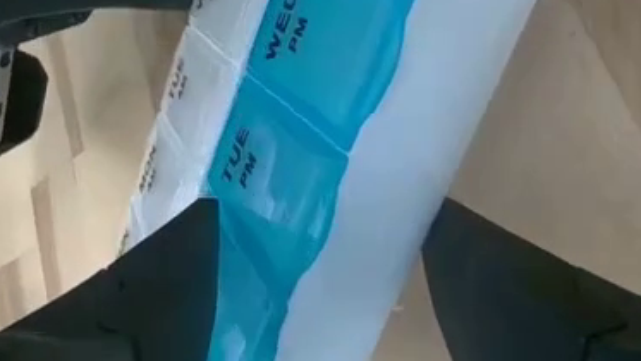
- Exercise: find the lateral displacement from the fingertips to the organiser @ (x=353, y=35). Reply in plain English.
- Around 4 mm right.
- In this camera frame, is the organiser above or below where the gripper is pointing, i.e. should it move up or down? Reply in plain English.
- Up.
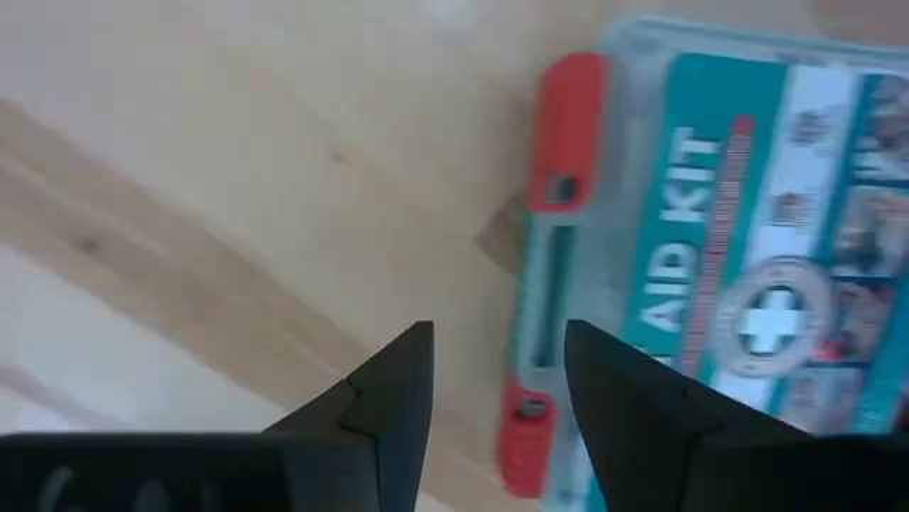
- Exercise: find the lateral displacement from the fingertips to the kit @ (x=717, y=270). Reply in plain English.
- Around 55 mm right.
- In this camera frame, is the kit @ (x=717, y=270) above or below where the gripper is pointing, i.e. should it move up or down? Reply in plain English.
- Up.
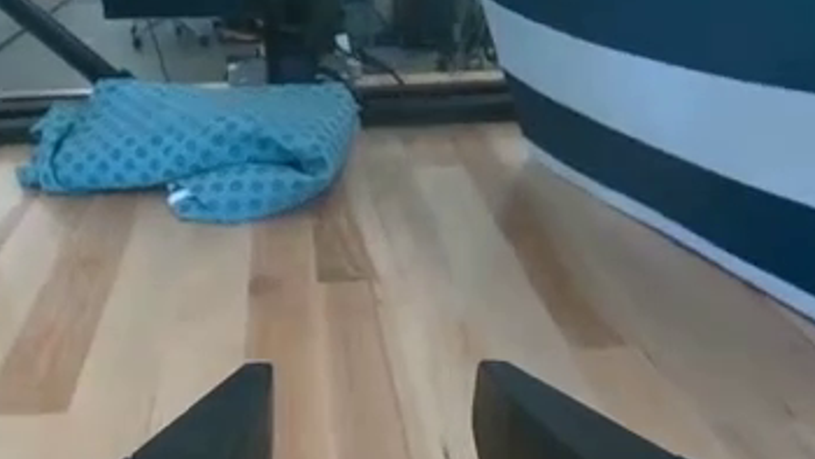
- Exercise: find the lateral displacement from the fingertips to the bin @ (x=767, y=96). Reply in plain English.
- Around 198 mm right.
